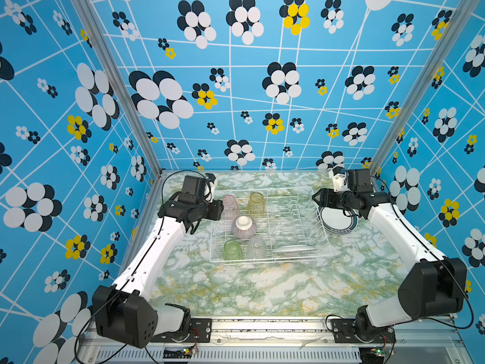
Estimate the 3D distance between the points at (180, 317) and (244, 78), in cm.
87.0
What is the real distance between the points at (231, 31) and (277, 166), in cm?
66.3
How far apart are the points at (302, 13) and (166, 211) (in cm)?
76.7
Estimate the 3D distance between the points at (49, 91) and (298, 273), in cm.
98.2
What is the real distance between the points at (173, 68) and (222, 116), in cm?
26.7
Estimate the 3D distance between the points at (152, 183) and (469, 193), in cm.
134.3
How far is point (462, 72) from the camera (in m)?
0.726
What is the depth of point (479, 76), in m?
0.688
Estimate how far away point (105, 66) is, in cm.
81.5
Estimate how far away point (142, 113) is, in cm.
99.9
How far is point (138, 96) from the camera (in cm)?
93.6
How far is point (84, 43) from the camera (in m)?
0.725
